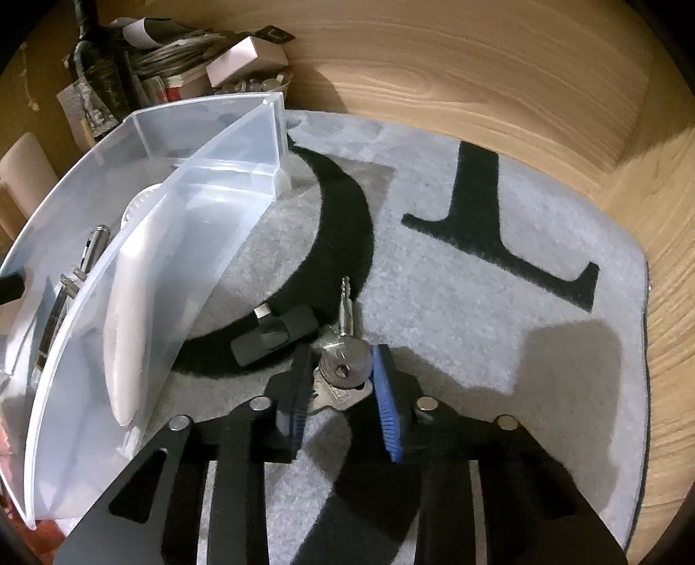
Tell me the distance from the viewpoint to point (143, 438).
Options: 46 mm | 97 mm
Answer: 97 mm
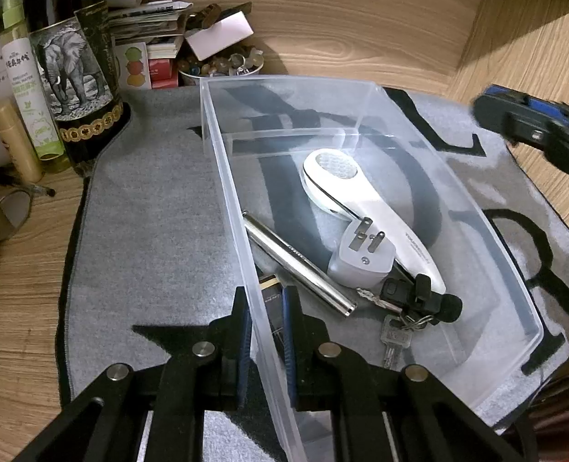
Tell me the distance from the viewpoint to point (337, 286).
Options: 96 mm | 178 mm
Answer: 178 mm
